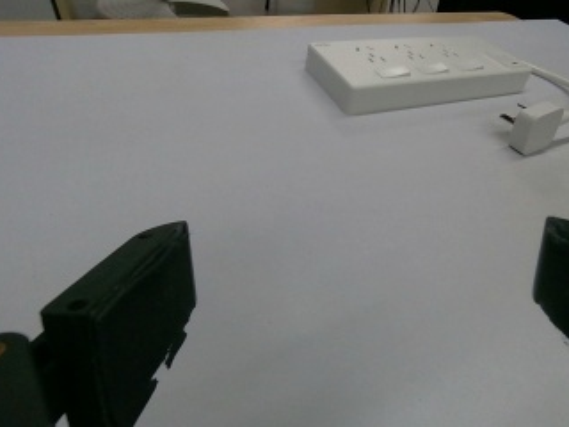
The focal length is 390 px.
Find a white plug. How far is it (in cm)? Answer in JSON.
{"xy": [536, 121], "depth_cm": 29.9}
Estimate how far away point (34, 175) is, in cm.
22.3
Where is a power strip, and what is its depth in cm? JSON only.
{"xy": [383, 75], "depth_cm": 32.4}
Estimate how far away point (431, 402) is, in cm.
16.2
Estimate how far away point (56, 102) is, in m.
0.277
